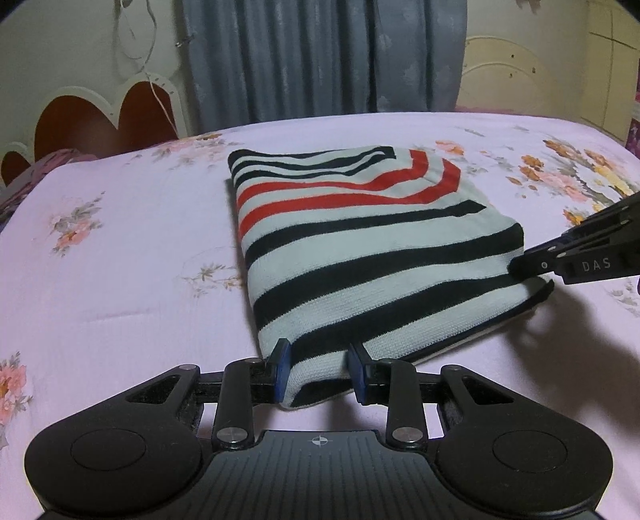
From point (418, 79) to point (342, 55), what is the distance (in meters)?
0.437

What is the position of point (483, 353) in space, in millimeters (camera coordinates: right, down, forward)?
(102, 47, 166)

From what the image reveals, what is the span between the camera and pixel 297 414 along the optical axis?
14.8 cm

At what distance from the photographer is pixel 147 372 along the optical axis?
0.538 feet

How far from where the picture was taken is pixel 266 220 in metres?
0.213

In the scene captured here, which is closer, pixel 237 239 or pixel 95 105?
pixel 237 239

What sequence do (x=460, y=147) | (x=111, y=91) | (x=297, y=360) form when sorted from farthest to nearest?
(x=111, y=91), (x=460, y=147), (x=297, y=360)

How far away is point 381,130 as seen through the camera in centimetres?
46.4

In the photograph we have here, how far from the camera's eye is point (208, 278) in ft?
0.731

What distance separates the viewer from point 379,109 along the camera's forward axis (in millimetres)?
1375

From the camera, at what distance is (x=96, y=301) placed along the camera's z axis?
0.667ft

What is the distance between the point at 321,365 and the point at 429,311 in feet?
0.224

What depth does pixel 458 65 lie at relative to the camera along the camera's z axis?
1.222m

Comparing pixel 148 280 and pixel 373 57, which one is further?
pixel 373 57

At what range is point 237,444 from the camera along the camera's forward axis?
6.0cm

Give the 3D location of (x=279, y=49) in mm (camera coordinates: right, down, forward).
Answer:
(-195, -1048, 1068)

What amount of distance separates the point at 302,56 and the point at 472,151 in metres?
1.161

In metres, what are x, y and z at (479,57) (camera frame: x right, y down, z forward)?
(1.030, -1.444, 1.360)

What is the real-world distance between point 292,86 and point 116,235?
4.268ft

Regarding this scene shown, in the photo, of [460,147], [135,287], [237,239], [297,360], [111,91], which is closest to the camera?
[297,360]

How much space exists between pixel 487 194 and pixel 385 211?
0.166m

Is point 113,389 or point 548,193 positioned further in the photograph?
point 548,193

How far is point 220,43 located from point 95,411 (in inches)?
58.00
